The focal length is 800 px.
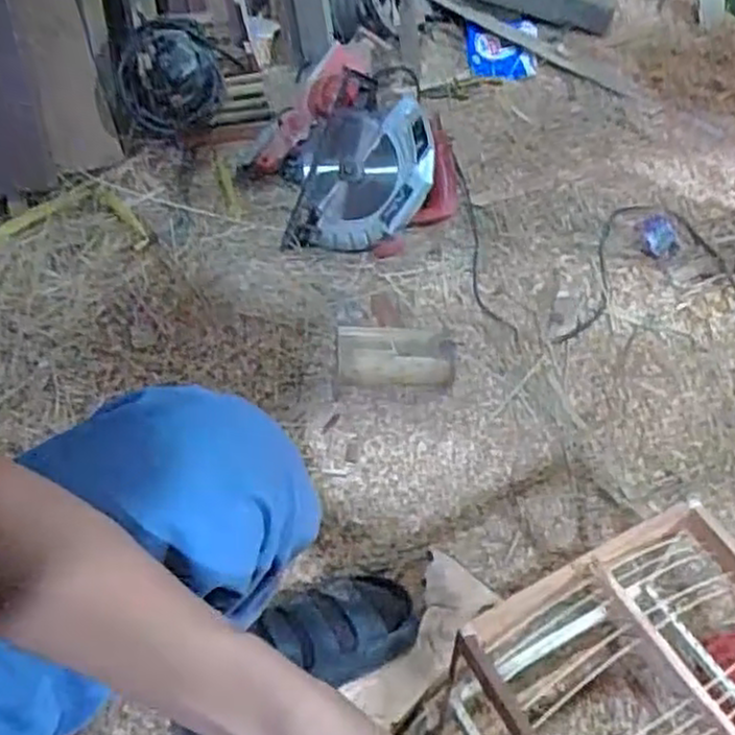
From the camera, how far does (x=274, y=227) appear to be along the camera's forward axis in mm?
1279

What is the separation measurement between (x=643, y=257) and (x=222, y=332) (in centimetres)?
67.4

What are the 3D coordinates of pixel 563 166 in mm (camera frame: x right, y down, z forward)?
(355, -364, 1424)

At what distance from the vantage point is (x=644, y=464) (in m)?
1.047

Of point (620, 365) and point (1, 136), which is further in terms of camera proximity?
point (1, 136)

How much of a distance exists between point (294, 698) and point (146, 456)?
16.8cm

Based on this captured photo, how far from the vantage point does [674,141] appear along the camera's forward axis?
1501mm

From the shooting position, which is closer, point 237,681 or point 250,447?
point 237,681

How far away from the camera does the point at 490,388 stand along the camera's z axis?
1113mm

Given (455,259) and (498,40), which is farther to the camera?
(498,40)

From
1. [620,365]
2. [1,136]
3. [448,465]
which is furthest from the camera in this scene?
[1,136]

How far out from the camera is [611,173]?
143.1cm

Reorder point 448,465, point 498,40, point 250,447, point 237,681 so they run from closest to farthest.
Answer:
1. point 237,681
2. point 250,447
3. point 448,465
4. point 498,40

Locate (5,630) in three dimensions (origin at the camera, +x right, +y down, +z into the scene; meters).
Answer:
(-0.158, 0.115, 0.356)

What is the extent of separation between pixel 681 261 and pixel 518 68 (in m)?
0.583

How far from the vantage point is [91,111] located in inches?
51.55

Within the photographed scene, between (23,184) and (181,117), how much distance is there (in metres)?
0.271

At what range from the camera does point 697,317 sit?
1.204 meters

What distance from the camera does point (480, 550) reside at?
0.960 m

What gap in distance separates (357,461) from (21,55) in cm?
85.2

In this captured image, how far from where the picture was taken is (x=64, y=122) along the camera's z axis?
4.274 feet

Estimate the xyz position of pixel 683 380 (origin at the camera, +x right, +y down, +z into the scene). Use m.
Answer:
(0.457, 0.019, 1.134)

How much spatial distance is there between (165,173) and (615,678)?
3.317ft
